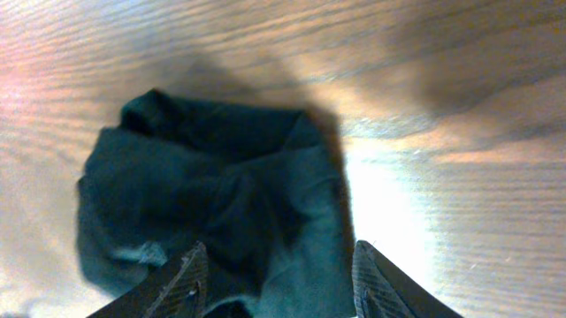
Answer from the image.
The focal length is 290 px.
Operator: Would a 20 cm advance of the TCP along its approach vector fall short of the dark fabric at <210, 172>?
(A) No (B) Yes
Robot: A
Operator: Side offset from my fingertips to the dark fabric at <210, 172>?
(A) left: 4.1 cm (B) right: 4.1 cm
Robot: A
